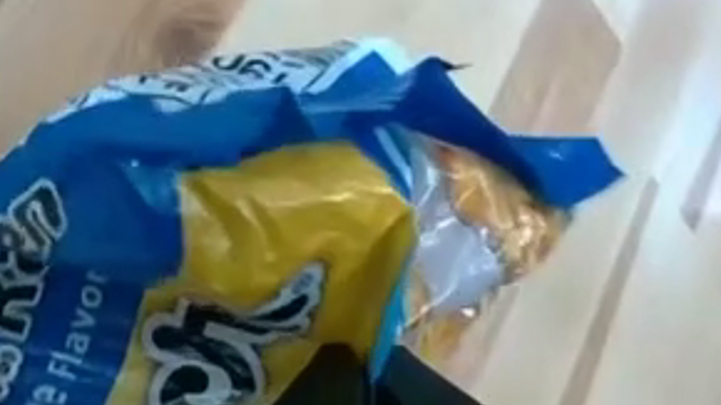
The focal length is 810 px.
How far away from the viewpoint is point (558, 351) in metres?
0.296

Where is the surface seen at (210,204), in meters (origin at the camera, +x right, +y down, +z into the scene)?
(-0.019, 0.000, 0.100)

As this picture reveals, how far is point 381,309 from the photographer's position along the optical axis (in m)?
0.103

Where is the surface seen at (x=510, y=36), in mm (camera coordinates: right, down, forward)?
(49, -55, 275)

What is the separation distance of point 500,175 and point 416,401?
6.0 cm

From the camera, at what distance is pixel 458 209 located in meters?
0.127

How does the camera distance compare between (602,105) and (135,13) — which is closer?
(135,13)

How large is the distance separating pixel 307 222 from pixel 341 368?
0.73 inches

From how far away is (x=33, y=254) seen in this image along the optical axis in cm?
10.6

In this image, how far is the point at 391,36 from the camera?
0.238m

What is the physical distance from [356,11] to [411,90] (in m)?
0.115

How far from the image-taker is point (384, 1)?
0.774 feet

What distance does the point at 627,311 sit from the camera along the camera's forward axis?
1.071 ft

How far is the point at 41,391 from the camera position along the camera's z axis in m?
0.104

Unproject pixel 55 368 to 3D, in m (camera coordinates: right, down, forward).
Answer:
(-0.041, 0.022, 0.104)

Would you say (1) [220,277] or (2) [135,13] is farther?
(2) [135,13]

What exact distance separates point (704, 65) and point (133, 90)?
0.317 meters

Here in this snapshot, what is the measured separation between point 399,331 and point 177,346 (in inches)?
1.21

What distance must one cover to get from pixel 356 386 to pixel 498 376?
19.2 centimetres

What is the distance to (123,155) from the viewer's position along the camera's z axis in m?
0.102

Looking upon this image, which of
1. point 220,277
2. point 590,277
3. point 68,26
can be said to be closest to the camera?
point 220,277

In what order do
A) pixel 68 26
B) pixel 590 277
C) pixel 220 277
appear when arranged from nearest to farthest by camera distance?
pixel 220 277
pixel 68 26
pixel 590 277

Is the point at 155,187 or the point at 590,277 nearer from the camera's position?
the point at 155,187
